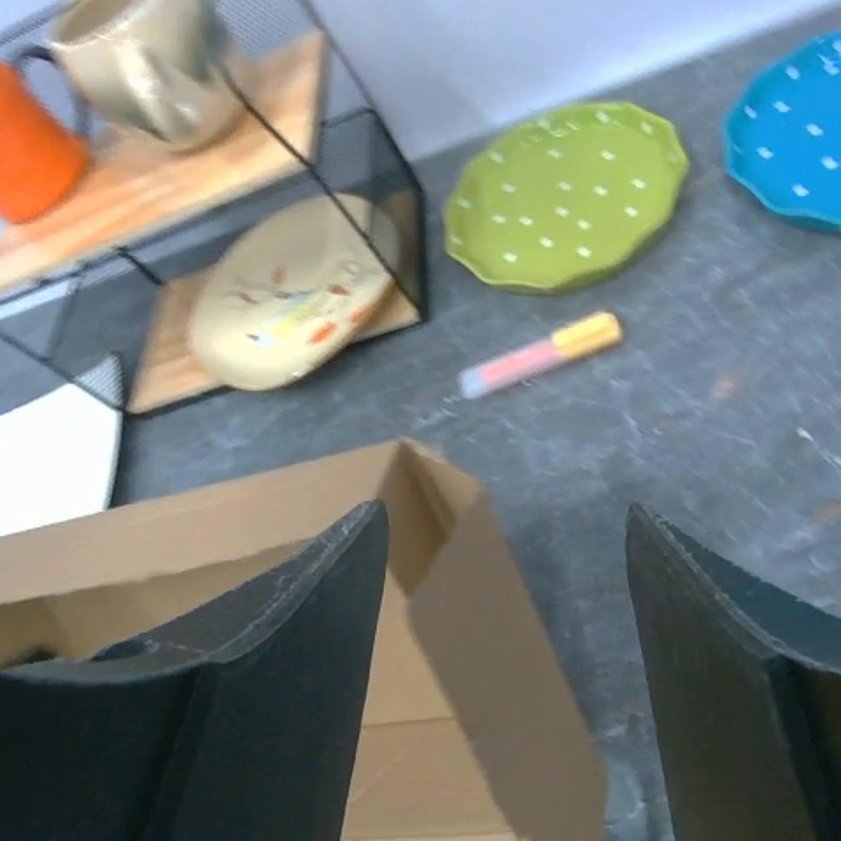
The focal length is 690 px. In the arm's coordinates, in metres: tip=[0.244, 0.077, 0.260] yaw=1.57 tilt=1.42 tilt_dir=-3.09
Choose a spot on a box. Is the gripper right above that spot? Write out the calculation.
Box: at (475, 749)
Going straight down, the gripper lands at: (684, 699)
Offset right in the image ≈ -0.048 m
Offset up in the image ≈ -0.035 m
Image right, in the arm's axes = (cos(yaw), sin(yaw)) = (cos(1.57), sin(1.57)) = (0.001, 1.000)
Image up, in the arm's axes = (-sin(yaw), cos(yaw)) = (-1.000, 0.001)
Move = offset right × image right + offset up × image up = -0.048 × (0.001, 1.000) + (-0.035) × (-1.000, 0.001) = (0.035, -0.048) m
Target = tip + move = (0.244, 0.077) + (0.035, -0.048) = (0.279, 0.029) m
Distance to move = √(0.035² + (-0.048)²) = 0.059 m
Lined up (within 0.02 m)? 0.059 ≥ 0.02, so no
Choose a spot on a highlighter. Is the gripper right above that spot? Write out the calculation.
Highlighter: at (593, 333)
Going straight down, the gripper lands at: (684, 699)
Offset right in the image ≈ -0.027 m
Offset up in the image ≈ 0.231 m
Image right, in the arm's axes = (cos(yaw), sin(yaw)) = (cos(1.57), sin(1.57)) = (0.001, 1.000)
Image up, in the arm's axes = (-sin(yaw), cos(yaw)) = (-1.000, 0.001)
Move = offset right × image right + offset up × image up = -0.027 × (0.001, 1.000) + 0.231 × (-1.000, 0.001) = (-0.231, -0.027) m
Target = tip + move = (0.244, 0.077) + (-0.231, -0.027) = (0.013, 0.050) m
Distance to move = √((-0.231)² + (-0.027)²) = 0.233 m
Lined up (within 0.02 m)? 0.233 ≥ 0.02, so no
